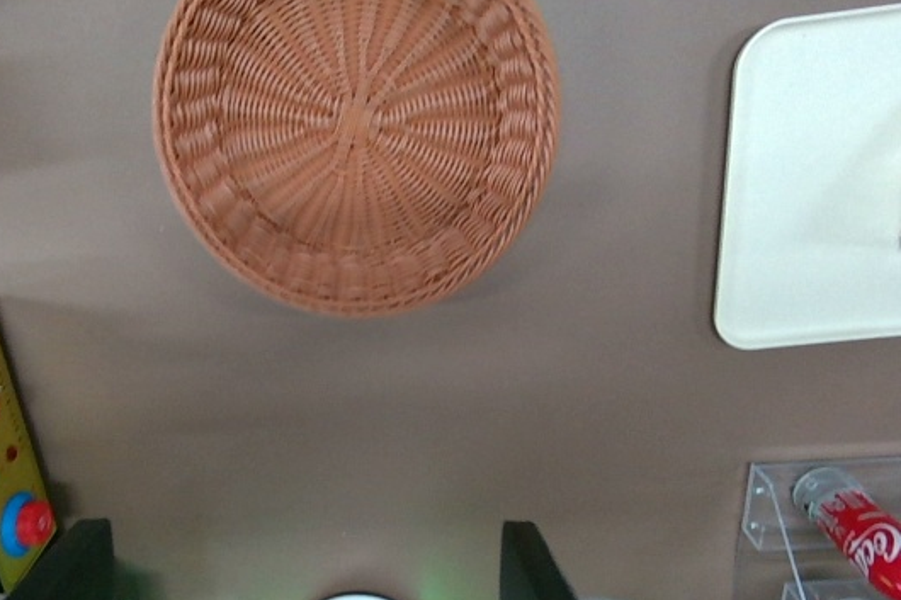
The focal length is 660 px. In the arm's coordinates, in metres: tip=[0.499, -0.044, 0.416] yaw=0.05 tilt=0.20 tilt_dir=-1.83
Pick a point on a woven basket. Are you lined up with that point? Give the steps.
Woven basket: at (354, 89)
Spot straight below the gripper: (373, 211)
Offset right in the image ≈ -0.013 m
Offset up in the image ≈ 0.095 m
Image right, in the arm's axes = (cos(yaw), sin(yaw)) = (cos(0.05), sin(0.05)) = (0.999, 0.050)
Image up, in the arm's axes = (-sin(yaw), cos(yaw)) = (-0.050, 0.999)
Move = offset right · image right + offset up · image up = -0.013 · (0.999, 0.050) + 0.095 · (-0.050, 0.999) = (-0.018, 0.094) m
New position = tip + move = (0.499, -0.044) + (-0.018, 0.094) = (0.481, 0.050) m
Length of the move = √((-0.018)² + 0.094²) = 0.096 m
Lined up (within 0.02 m)? 0.096 ≥ 0.02, so no
